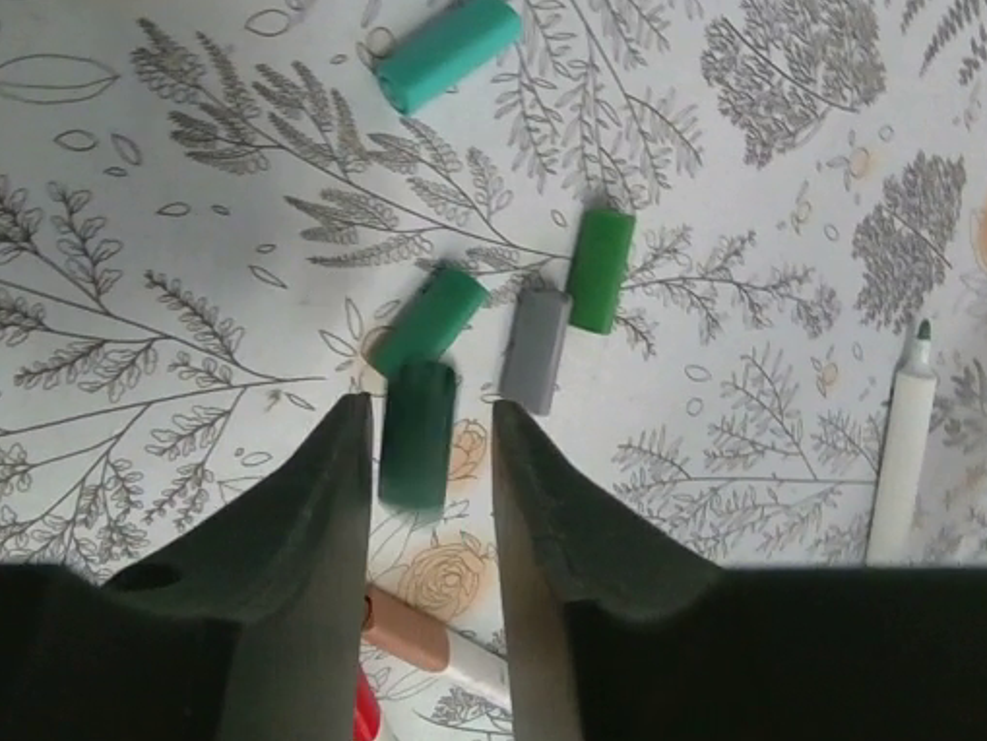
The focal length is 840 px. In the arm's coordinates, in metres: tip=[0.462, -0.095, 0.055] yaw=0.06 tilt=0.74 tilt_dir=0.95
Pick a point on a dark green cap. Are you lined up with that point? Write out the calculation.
Dark green cap: pixel (415, 437)
Where the gripper would land if lowered vertically: (337, 337)
Offset right in the picture ≈ 0.009 m
Offset up in the picture ≈ -0.019 m
Picture right, in the arm's axes = (cos(yaw), sin(yaw)) = (cos(0.06), sin(0.06)) = (0.998, 0.060)
Picture up, in the arm's axes = (-sin(yaw), cos(yaw)) = (-0.060, 0.998)
Move = offset right × picture right + offset up × picture up = 0.009 × (0.998, 0.060) + (-0.019) × (-0.060, 0.998) = (0.010, -0.018) m
Target = tip + move = (0.462, -0.095) + (0.010, -0.018) = (0.472, -0.113) m
Length of the move = √(0.010² + (-0.018)²) = 0.021 m
Lined up (within 0.02 m)? 0.021 ≥ 0.02, so no
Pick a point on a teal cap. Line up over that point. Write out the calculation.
Teal cap: pixel (446, 53)
Where the gripper would land if lowered vertically: (337, 337)
Offset right in the picture ≈ 0.022 m
Offset up in the picture ≈ 0.061 m
Picture right, in the arm's axes = (cos(yaw), sin(yaw)) = (cos(0.06), sin(0.06)) = (0.998, 0.060)
Picture up, in the arm's axes = (-sin(yaw), cos(yaw)) = (-0.060, 0.998)
Move = offset right × picture right + offset up × picture up = 0.022 × (0.998, 0.060) + 0.061 × (-0.060, 0.998) = (0.018, 0.062) m
Target = tip + move = (0.462, -0.095) + (0.018, 0.062) = (0.480, -0.033) m
Length of the move = √(0.018² + 0.062²) = 0.065 m
Already lined up (within 0.02 m)? 0.065 ≥ 0.02, so no
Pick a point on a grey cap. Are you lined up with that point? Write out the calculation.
Grey cap: pixel (532, 350)
Where the gripper would land if lowered vertically: (337, 337)
Offset right in the picture ≈ 0.048 m
Offset up in the picture ≈ -0.010 m
Picture right, in the arm's axes = (cos(yaw), sin(yaw)) = (cos(0.06), sin(0.06)) = (0.998, 0.060)
Picture up, in the arm's axes = (-sin(yaw), cos(yaw)) = (-0.060, 0.998)
Move = offset right × picture right + offset up × picture up = 0.048 × (0.998, 0.060) + (-0.010) × (-0.060, 0.998) = (0.049, -0.007) m
Target = tip + move = (0.462, -0.095) + (0.049, -0.007) = (0.511, -0.102) m
Length of the move = √(0.049² + (-0.007)²) = 0.049 m
Lined up (within 0.02 m)? 0.049 ≥ 0.02, so no
